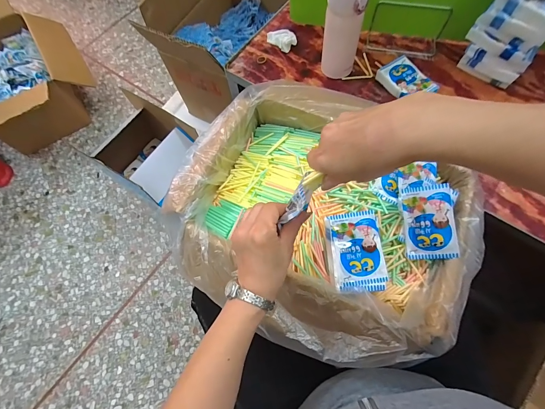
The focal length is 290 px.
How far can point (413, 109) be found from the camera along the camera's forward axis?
0.202m

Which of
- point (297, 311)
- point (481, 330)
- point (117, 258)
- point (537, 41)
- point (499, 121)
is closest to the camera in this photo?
point (499, 121)

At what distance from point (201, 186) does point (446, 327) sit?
39.8cm

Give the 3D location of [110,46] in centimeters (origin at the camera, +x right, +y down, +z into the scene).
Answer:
(-92.6, -90.5, 163.3)

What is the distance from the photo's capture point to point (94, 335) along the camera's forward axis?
1.058 metres

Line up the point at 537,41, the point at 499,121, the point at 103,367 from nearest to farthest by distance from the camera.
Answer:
the point at 499,121 < the point at 537,41 < the point at 103,367

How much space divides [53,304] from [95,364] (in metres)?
0.295

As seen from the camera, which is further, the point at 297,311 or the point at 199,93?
the point at 199,93

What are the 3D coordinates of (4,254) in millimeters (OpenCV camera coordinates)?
(-1113, 207, 1187)

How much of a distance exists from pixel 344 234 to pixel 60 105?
144.4cm

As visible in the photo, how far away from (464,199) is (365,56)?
1.290 feet

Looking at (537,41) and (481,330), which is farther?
(481,330)

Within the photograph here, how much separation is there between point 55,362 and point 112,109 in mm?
1138

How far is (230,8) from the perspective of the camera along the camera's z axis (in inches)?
39.81

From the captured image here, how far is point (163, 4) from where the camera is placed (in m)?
0.781

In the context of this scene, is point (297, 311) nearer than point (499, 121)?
No

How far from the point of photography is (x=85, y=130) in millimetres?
1399

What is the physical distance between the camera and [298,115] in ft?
1.710

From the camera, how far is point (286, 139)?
1.827 ft

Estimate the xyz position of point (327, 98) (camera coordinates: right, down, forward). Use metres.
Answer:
(0.103, -0.198, 0.534)

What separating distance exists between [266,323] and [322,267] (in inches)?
4.61

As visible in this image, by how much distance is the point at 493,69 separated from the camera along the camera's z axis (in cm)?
56.8

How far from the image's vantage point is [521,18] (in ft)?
1.588
